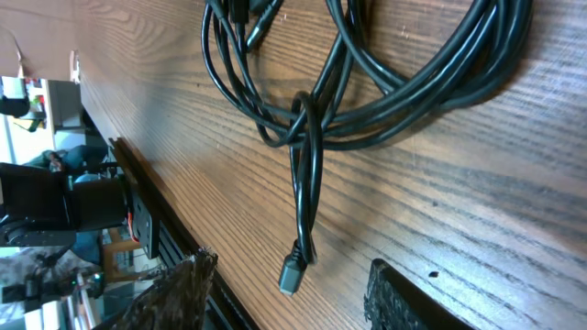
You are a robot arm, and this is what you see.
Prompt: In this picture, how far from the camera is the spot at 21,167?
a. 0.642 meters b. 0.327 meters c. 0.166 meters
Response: b

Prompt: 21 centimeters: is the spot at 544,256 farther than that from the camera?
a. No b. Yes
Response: a

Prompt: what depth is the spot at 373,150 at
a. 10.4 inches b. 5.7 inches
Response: b

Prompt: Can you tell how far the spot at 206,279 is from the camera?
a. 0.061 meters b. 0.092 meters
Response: b

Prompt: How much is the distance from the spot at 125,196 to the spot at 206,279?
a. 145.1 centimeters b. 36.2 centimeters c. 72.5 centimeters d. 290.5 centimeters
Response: b

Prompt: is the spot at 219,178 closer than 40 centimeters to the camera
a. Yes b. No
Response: a

